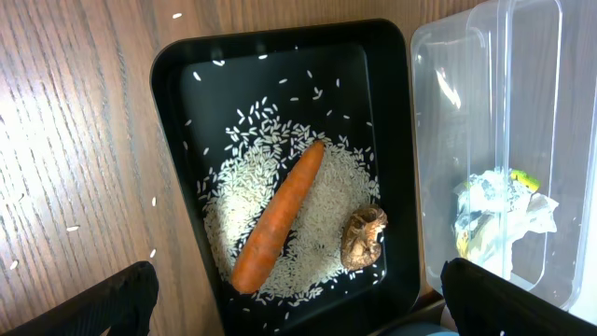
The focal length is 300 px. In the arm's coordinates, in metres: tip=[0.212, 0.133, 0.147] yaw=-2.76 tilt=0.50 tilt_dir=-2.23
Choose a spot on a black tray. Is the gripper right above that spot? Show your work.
Black tray: at (167, 84)
Going straight down, the gripper lands at: (213, 173)
Gap right in the picture ≈ -0.028 m
Gap up in the picture ≈ 0.065 m
Picture right, in the arm's axes = (cos(yaw), sin(yaw)) = (cos(-2.76), sin(-2.76)) = (-0.928, -0.372)
Picture up, in the arm's axes = (-sin(yaw), cos(yaw)) = (0.372, -0.928)
Move = gap right × picture right + gap up × picture up = -0.028 × (-0.928, -0.372) + 0.065 × (0.372, -0.928) = (0.050, -0.050) m
Target = tip + move = (0.212, 0.133) + (0.050, -0.050) = (0.262, 0.083) m
Distance to move = √(0.050² + (-0.050)²) = 0.071 m
Lined up (within 0.02 m)? 0.071 ≥ 0.02, so no
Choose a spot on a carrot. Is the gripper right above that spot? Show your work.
Carrot: at (278, 217)
Going straight down, the gripper lands at: (213, 173)
Gap right in the picture ≈ 0.044 m
Gap up in the picture ≈ -0.035 m
Picture right, in the arm's axes = (cos(yaw), sin(yaw)) = (cos(-2.76), sin(-2.76)) = (-0.928, -0.372)
Picture up, in the arm's axes = (-sin(yaw), cos(yaw)) = (0.372, -0.928)
Move = gap right × picture right + gap up × picture up = 0.044 × (-0.928, -0.372) + (-0.035) × (0.372, -0.928) = (-0.054, 0.016) m
Target = tip + move = (0.212, 0.133) + (-0.054, 0.016) = (0.158, 0.149) m
Distance to move = √((-0.054)² + 0.016²) = 0.056 m
Lined up (within 0.02 m)? 0.056 ≥ 0.02, so no
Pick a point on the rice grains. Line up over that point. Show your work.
Rice grains: at (326, 202)
Going straight down, the gripper lands at: (213, 173)
Gap right in the picture ≈ 0.096 m
Gap up in the picture ≈ -0.033 m
Picture right, in the arm's axes = (cos(yaw), sin(yaw)) = (cos(-2.76), sin(-2.76)) = (-0.928, -0.372)
Picture up, in the arm's axes = (-sin(yaw), cos(yaw)) = (0.372, -0.928)
Move = gap right × picture right + gap up × picture up = 0.096 × (-0.928, -0.372) + (-0.033) × (0.372, -0.928) = (-0.101, -0.005) m
Target = tip + move = (0.212, 0.133) + (-0.101, -0.005) = (0.111, 0.128) m
Distance to move = √((-0.101)² + (-0.005)²) = 0.101 m
Lined up before the move (within 0.02 m)? 0.101 ≥ 0.02, so no
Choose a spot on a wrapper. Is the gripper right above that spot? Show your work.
Wrapper: at (493, 214)
Going straight down, the gripper lands at: (213, 173)
Gap right in the picture ≈ 0.285 m
Gap up in the picture ≈ -0.061 m
Picture right, in the arm's axes = (cos(yaw), sin(yaw)) = (cos(-2.76), sin(-2.76)) = (-0.928, -0.372)
Picture up, in the arm's axes = (-sin(yaw), cos(yaw)) = (0.372, -0.928)
Move = gap right × picture right + gap up × picture up = 0.285 × (-0.928, -0.372) + (-0.061) × (0.372, -0.928) = (-0.287, -0.049) m
Target = tip + move = (0.212, 0.133) + (-0.287, -0.049) = (-0.075, 0.084) m
Distance to move = √((-0.287)² + (-0.049)²) = 0.291 m
Lined up (within 0.02 m)? 0.291 ≥ 0.02, so no
